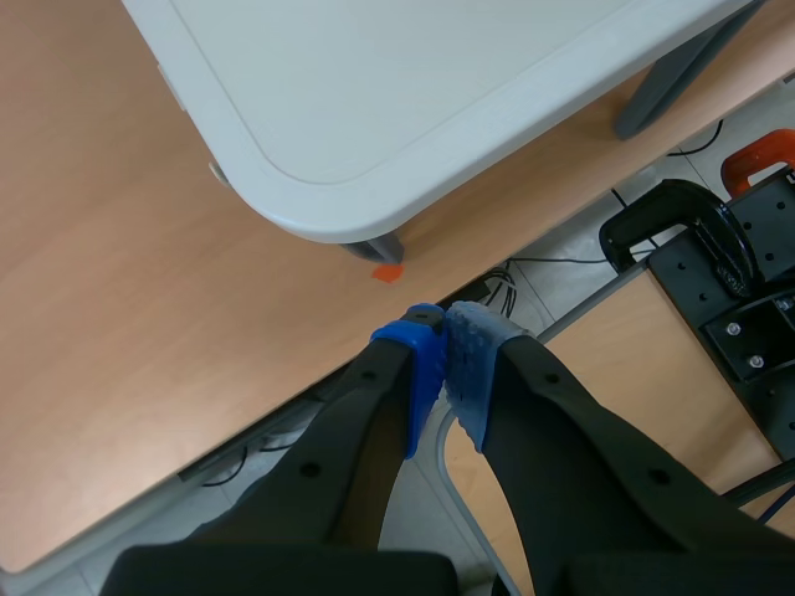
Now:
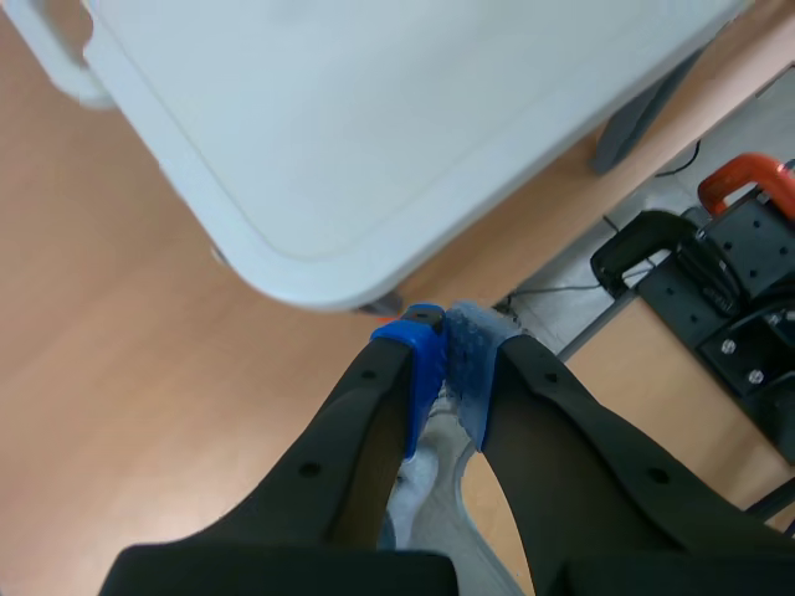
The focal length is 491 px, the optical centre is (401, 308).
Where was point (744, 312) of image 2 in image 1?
[755, 295]
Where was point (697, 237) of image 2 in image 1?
[719, 212]
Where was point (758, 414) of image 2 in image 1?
[752, 399]
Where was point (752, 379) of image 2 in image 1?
[752, 364]
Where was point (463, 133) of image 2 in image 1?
[498, 61]
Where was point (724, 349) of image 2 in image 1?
[729, 331]
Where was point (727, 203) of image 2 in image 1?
[751, 182]
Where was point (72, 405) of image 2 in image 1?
[52, 326]
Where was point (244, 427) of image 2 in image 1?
[228, 365]
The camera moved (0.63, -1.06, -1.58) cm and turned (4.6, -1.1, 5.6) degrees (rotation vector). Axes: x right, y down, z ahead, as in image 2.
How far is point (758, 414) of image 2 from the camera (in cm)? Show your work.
Same point in image 1: (752, 399)
Lens distortion: small
Without the rotation = (752, 399) rotated by (-4.6, 1.1, -5.6) degrees = (782, 405)
Parallax in x = 782 - 758 = 24 px
Pixels from centre = 782 - 401 = 381 px
Depth = (focal length * move right - pixels from centre * move ahead) / parallax = (491 * 0.63 - 381 * (-1.58)) / 24 = (309.33 - (-601.98)) / 24 = 911.31 / 24 = 38.0 cm
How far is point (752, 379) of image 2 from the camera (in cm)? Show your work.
Same point in image 1: (752, 364)
Lens distortion: small
Without the rotation = (752, 364) rotated by (-4.6, 1.1, -5.6) degrees = (776, 369)
Parallax in x = 776 - 752 = 24 px
Pixels from centre = 776 - 401 = 375 px
Depth = (focal length * move right - pixels from centre * move ahead) / parallax = (491 * 0.63 - 375 * (-1.58)) / 24 = (309.33 - (-592.5)) / 24 = 901.83 / 24 = 37.6 cm
